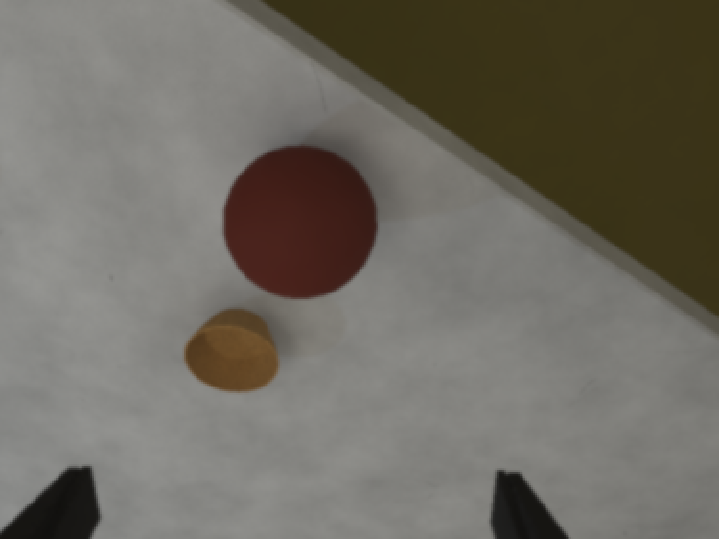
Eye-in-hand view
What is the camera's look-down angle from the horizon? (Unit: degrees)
Around 51°.
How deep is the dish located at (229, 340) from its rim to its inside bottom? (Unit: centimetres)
Around 1.7 cm.
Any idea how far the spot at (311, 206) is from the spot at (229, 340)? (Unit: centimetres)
Around 14.1 cm.
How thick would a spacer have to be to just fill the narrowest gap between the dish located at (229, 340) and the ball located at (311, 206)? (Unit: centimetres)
Around 4.8 cm.
